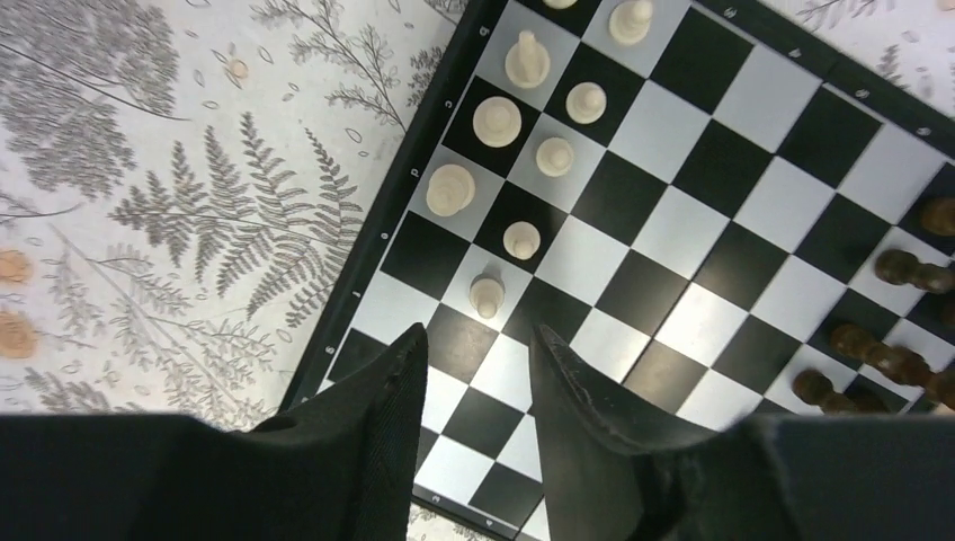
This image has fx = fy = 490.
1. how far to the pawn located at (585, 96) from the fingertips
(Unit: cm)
10.9
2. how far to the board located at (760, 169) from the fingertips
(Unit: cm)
14.7
